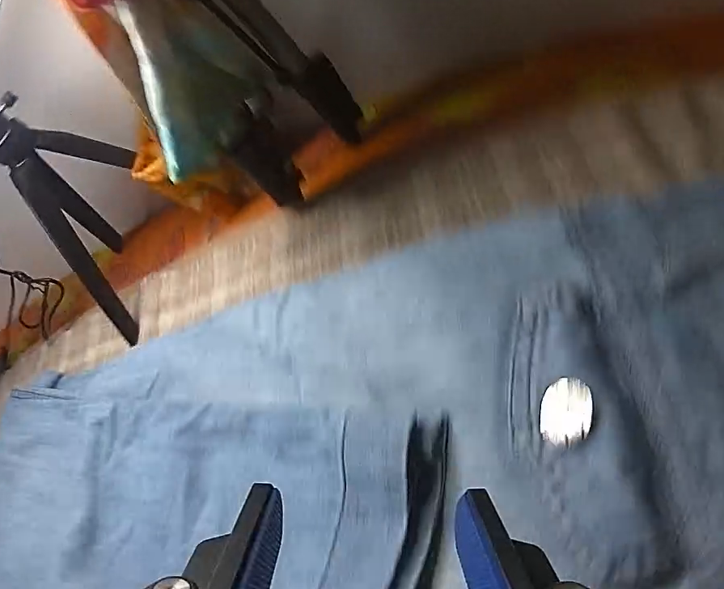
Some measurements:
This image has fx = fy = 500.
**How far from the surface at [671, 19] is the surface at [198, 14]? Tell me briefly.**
approx 33.8 centimetres

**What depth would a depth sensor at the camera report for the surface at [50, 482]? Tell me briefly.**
It's about 27.9 centimetres away.

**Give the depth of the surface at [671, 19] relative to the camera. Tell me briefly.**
I'd estimate 29.2 centimetres.

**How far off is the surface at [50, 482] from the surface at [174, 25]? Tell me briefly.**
Just about 29.8 centimetres.

